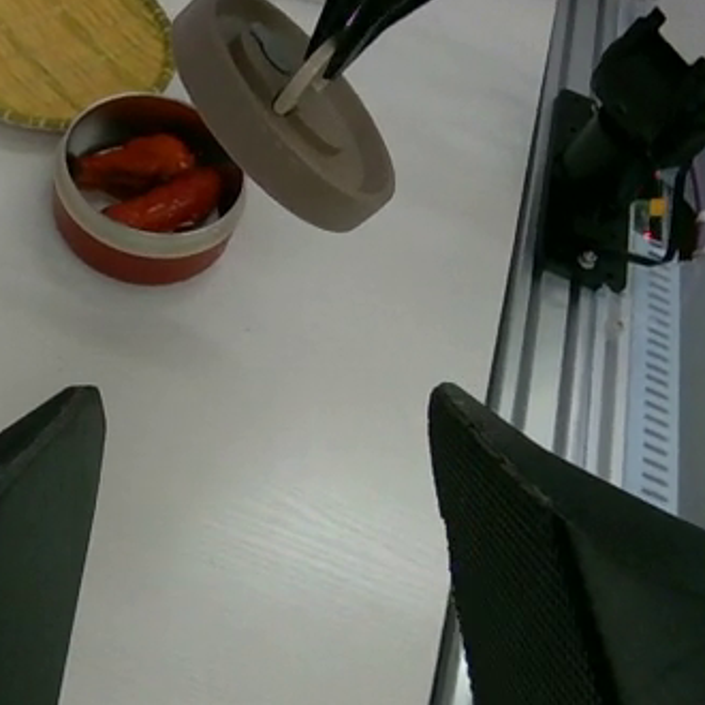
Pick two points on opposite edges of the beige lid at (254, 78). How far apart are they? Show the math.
Physical size ≈ 10.7 cm
Opposite edges: (190, 5), (372, 214)
Size in pixels = √((372 − 190)² + (214 − 5)²) = 277 px
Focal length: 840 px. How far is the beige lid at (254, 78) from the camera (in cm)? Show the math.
Distance = focal length × physical size ÷ size in pixels = 840 × 10.7 ÷ 277 = 32.4 cm
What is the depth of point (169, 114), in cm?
52.5
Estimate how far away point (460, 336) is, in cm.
55.2
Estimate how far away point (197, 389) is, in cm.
48.1
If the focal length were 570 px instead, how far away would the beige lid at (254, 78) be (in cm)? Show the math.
Distance = focal length × physical size ÷ size in pixels = 570 × 10.7 ÷ 277 = 22.0 cm
